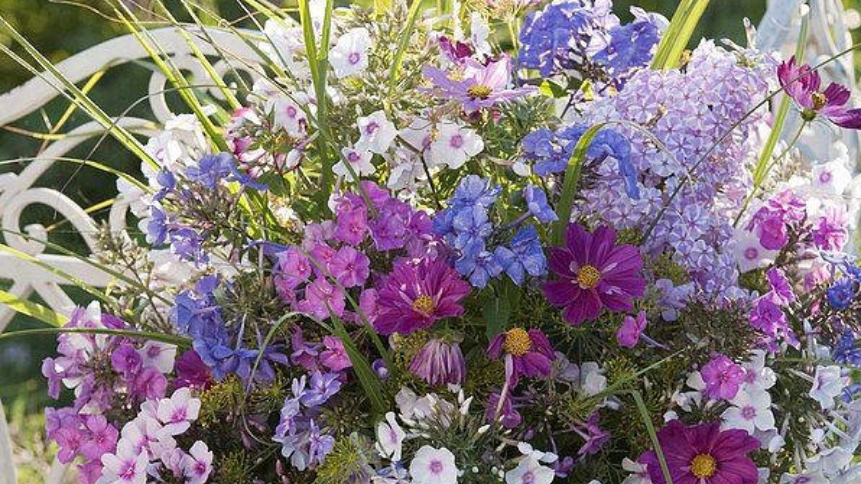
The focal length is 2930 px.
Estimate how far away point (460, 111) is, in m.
1.63
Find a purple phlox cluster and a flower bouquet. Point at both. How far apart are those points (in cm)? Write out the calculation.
Purple phlox cluster: at (98, 383), depth: about 170.6 cm
Flower bouquet: at (477, 369), depth: about 163.9 cm
Gap in the image plane: about 22.2 cm
Depth gap = 170.6 - 163.9 = 6.7 cm
Total distance = sqrt(gap in the image plane^2 + depth gap^2) = sqrt(22.2^2 + 6.7^2) = 23.2 cm
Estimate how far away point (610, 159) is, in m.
1.63
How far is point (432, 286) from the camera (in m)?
1.60
